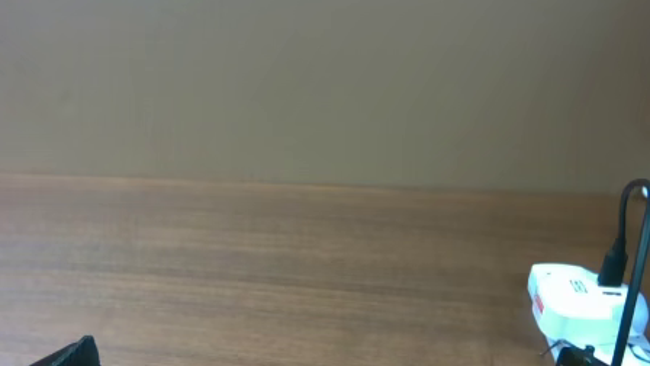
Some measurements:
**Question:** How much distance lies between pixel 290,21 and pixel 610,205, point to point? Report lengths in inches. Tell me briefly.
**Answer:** The direct distance between pixel 290,21 and pixel 610,205 works out to 17.7 inches.

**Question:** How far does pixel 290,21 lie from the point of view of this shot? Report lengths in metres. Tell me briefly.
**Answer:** The depth of pixel 290,21 is 0.566 metres.

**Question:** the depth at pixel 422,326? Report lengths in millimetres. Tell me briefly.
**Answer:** The camera sees pixel 422,326 at a depth of 382 millimetres.

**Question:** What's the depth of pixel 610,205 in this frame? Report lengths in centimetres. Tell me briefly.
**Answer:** The z-distance from the camera to pixel 610,205 is 57.5 centimetres.

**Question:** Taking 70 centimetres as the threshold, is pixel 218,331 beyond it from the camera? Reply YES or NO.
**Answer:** NO

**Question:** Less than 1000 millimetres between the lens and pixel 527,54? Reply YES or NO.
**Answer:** YES

